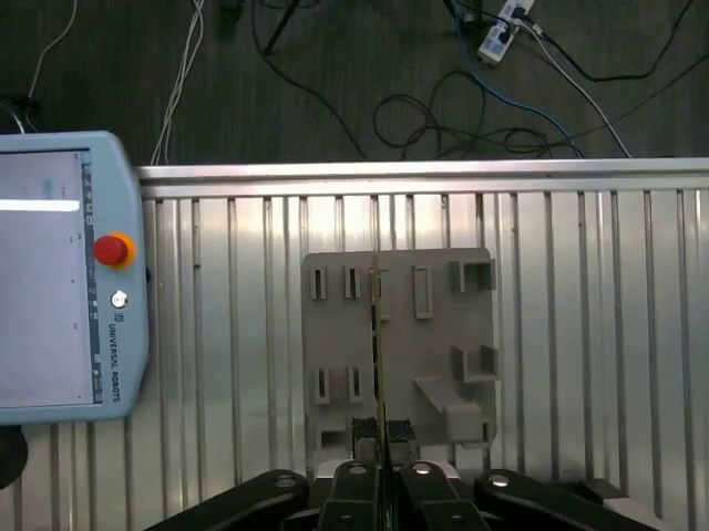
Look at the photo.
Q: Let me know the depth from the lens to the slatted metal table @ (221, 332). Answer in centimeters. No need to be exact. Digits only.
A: 48
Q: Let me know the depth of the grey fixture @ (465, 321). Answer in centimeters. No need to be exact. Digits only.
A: 49
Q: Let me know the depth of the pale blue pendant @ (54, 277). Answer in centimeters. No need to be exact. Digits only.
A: 44
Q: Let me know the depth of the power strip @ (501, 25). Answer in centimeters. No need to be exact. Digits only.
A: 132
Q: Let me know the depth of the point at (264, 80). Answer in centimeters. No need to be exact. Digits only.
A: 132
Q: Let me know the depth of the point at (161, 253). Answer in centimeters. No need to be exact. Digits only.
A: 48
